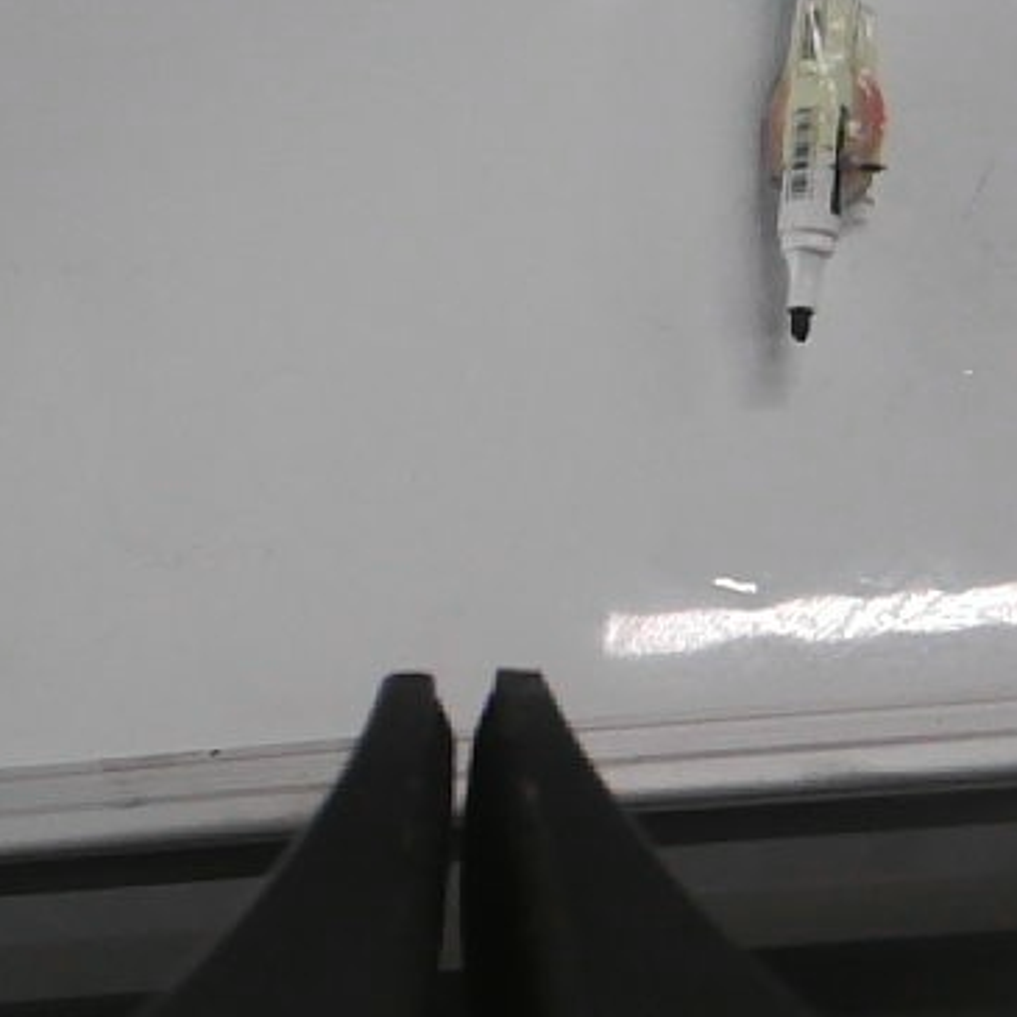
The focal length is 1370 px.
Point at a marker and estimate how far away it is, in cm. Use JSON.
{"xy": [828, 123], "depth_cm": 33.8}
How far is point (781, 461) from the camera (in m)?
0.34
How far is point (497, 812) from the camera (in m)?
0.09
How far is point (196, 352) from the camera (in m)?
0.35
